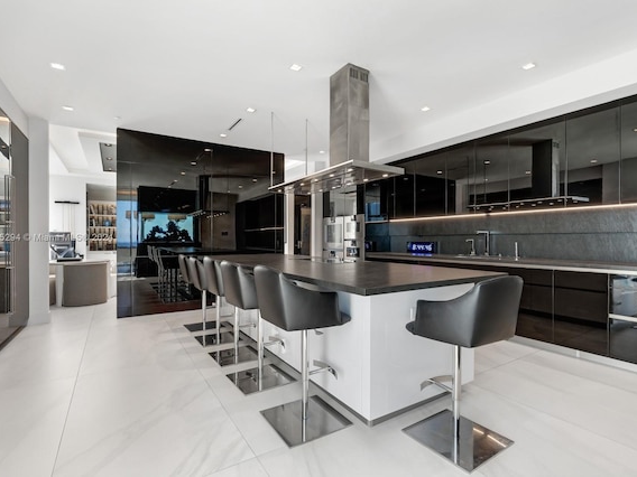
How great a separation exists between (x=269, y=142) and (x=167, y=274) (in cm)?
281

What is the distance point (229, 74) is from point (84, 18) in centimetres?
125

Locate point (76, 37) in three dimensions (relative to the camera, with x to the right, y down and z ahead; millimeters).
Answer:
(-2028, -1693, 2994)

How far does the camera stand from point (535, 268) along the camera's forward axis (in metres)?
3.63

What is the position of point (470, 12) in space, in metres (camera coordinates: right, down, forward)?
(1.13, -1.68, 2.56)

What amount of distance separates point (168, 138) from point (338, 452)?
548 cm

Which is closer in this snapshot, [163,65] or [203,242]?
[163,65]

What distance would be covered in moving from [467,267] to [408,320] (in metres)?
2.47

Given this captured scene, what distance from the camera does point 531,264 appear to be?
3.67m

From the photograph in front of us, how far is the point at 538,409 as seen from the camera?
2358 mm

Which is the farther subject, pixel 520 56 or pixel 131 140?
pixel 131 140

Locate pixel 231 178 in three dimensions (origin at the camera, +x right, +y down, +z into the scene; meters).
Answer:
(-1.56, -1.08, 6.34)

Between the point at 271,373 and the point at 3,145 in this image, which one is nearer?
the point at 271,373

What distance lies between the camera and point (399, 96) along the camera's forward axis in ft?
13.5

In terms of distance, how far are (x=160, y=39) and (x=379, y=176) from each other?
2.37 metres

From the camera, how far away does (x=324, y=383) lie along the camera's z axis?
2574 millimetres

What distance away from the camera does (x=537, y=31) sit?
9.15ft

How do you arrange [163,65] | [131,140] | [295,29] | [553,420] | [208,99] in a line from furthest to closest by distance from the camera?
[131,140], [208,99], [163,65], [295,29], [553,420]

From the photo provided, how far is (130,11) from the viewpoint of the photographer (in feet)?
8.62

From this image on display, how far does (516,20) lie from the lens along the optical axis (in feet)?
8.71

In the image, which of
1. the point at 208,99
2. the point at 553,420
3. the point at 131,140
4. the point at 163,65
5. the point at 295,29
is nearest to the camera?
the point at 553,420

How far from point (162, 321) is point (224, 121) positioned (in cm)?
300

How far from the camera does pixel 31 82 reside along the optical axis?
12.6ft
